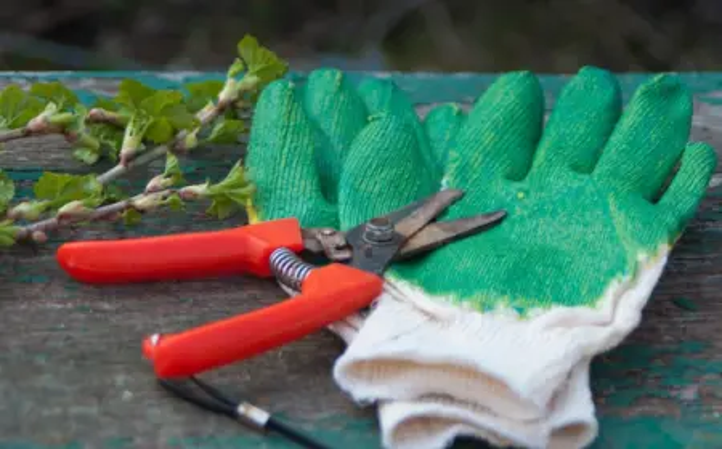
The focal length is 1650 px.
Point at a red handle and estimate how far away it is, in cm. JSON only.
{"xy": [182, 254], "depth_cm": 65.9}
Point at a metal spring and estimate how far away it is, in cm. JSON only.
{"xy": [289, 268], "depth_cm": 65.7}
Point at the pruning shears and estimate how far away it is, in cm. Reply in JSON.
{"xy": [268, 260], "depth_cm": 67.2}
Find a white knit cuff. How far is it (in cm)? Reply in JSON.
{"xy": [485, 348], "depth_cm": 61.3}
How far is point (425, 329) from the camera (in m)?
0.64
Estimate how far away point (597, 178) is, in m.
0.73
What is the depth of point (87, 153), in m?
0.77
